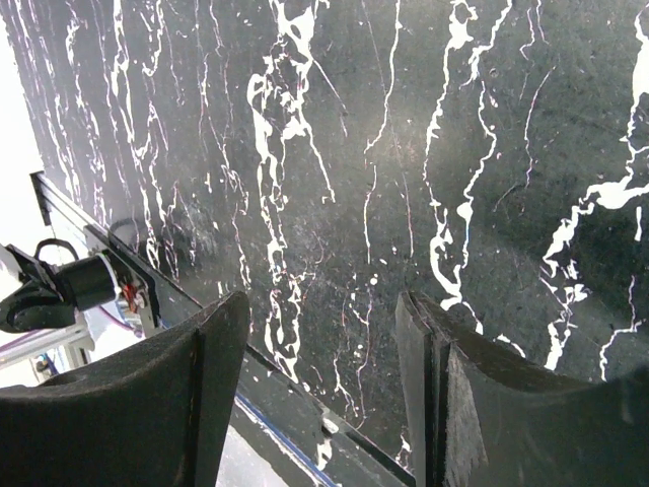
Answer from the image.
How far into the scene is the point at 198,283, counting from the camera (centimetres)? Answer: ~40.9 centimetres
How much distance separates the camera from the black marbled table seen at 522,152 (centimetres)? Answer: ~16.0 centimetres
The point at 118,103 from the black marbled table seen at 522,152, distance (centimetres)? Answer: ~38.1 centimetres
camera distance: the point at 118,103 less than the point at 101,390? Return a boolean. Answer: false
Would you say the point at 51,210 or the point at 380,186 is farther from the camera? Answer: the point at 51,210
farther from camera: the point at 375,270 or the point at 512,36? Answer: the point at 375,270
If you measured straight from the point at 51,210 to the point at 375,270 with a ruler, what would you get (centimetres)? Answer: ~72.8 centimetres
